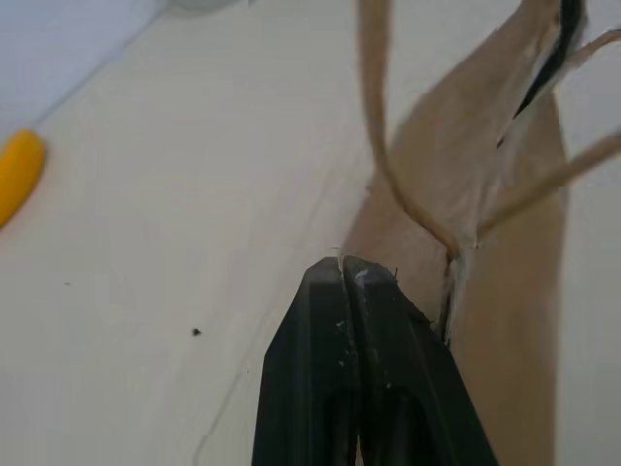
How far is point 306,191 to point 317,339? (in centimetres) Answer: 23.0
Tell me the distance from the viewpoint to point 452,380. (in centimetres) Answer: 6.0
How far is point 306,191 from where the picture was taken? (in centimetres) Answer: 28.7
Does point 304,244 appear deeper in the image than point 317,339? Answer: Yep.
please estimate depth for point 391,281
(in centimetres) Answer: 7.7
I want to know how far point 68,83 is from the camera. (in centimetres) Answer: 50.9
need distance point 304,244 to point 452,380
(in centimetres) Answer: 20.2
